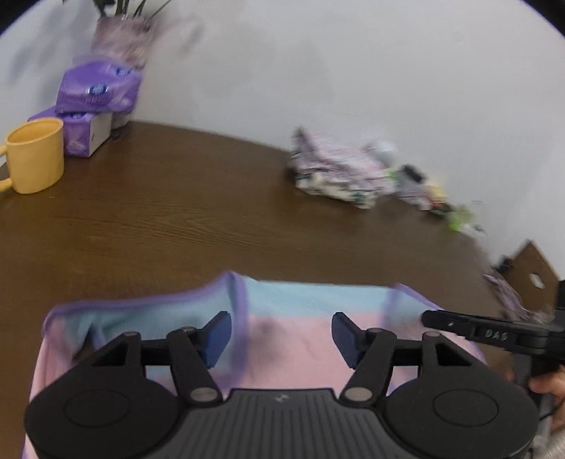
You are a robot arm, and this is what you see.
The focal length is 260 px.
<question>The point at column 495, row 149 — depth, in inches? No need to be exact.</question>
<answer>29 inches</answer>
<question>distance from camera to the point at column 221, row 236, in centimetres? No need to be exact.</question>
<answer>31 centimetres</answer>
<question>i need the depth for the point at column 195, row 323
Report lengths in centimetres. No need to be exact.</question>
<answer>21 centimetres</answer>
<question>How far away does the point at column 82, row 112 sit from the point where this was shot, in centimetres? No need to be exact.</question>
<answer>26 centimetres</answer>
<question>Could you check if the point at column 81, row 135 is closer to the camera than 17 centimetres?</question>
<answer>no</answer>
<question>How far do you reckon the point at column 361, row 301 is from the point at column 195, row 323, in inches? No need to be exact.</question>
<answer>8 inches</answer>
